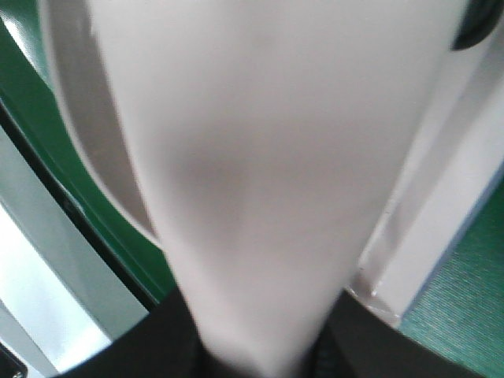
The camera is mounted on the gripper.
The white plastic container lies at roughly 62 millimetres from the camera.
